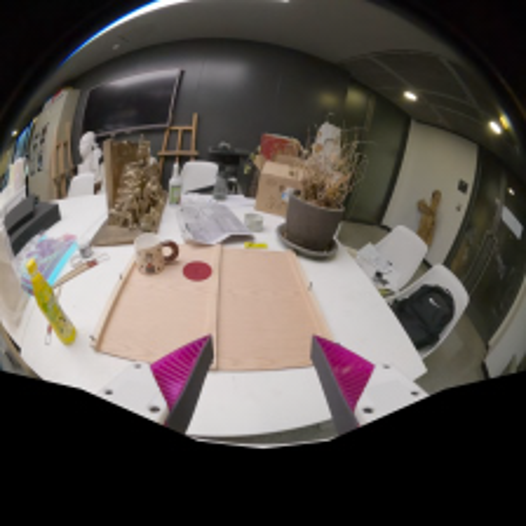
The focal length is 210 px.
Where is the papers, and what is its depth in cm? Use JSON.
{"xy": [221, 224], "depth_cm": 86.0}
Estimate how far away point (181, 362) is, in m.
0.11
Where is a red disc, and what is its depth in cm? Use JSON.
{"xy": [198, 271], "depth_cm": 60.0}
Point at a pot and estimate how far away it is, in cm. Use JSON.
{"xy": [313, 221], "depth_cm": 72.5}
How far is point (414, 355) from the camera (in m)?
0.44
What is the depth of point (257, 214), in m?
0.91
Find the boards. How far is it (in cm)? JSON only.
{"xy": [231, 306], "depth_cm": 51.6}
